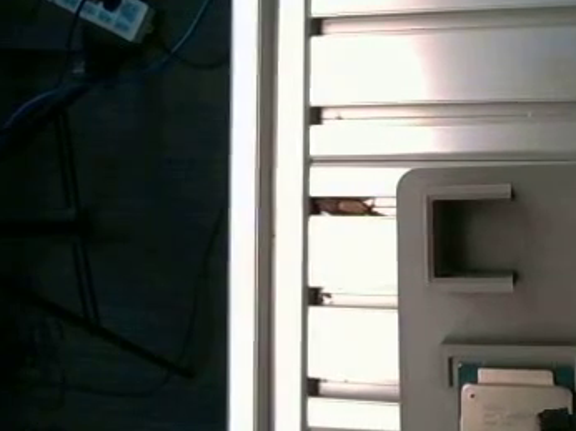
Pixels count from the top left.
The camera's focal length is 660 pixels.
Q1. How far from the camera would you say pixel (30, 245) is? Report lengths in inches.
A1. 54.8 in

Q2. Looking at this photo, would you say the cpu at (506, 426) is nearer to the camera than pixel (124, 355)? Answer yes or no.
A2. yes

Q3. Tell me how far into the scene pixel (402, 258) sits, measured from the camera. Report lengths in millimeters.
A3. 269 mm

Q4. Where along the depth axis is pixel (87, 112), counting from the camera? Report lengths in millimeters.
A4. 1346 mm

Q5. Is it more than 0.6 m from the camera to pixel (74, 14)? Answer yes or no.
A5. yes

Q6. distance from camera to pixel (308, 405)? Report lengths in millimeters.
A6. 288 mm

